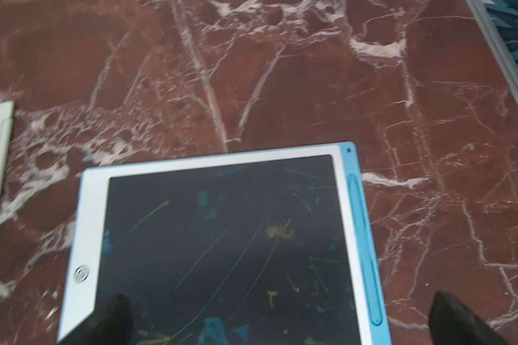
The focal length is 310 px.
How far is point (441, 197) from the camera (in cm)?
30.2
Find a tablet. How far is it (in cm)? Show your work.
Location: (232, 243)
Opposite edges: (66, 288), (376, 257)
Size in pixels = √((376 − 66)² + (288 − 257)²) = 312 px
Physical size ≈ 28.6 cm
Depth = focal length × physical size ÷ size in pixels = 310 × 28.6 ÷ 312 = 28.4 cm
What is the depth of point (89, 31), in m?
0.395
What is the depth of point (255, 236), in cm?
29.3
